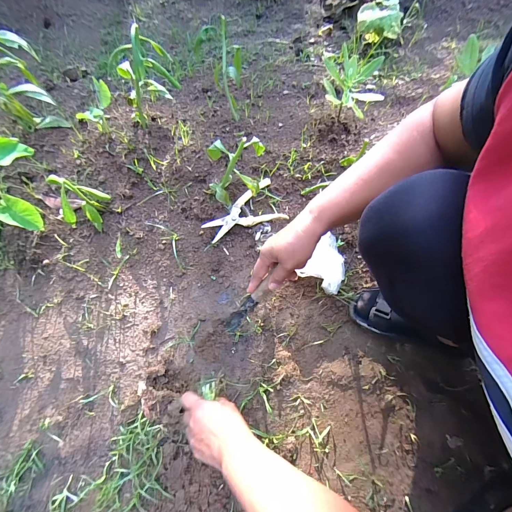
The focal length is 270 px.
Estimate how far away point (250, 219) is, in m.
0.576
